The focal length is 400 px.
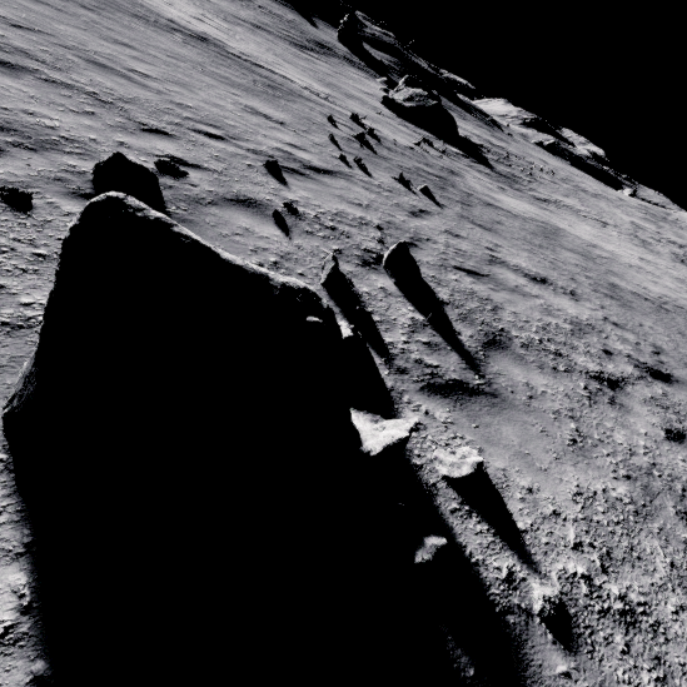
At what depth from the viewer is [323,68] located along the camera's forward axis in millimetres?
31876

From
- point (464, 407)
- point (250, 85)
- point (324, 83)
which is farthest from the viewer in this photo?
point (324, 83)

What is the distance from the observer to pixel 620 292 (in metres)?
11.8

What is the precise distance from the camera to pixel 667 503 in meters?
4.13

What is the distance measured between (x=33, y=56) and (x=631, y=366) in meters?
11.5

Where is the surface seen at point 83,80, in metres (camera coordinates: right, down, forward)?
(-4.31, -4.35, 7.13)

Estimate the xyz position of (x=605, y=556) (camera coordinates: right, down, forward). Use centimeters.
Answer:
(219, 178, 315)

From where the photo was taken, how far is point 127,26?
1208 centimetres

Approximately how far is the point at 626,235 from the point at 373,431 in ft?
97.7

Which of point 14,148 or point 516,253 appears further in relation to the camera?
point 516,253

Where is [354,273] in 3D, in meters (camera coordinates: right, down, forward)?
(0.17, -0.94, 5.55)

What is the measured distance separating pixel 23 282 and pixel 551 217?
21.1m

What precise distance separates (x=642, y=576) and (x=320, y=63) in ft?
130

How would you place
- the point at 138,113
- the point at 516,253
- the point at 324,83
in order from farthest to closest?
the point at 324,83, the point at 516,253, the point at 138,113

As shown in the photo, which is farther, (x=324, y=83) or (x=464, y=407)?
(x=324, y=83)

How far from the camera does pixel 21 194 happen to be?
3.87m

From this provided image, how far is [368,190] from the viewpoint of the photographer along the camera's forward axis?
30.2 ft

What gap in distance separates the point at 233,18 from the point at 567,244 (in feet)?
101

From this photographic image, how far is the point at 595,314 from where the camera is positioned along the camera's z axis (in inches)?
349

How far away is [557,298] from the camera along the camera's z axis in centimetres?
865

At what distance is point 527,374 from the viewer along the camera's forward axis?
17.1 ft

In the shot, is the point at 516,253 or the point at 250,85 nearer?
the point at 516,253

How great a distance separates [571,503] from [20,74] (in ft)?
29.6
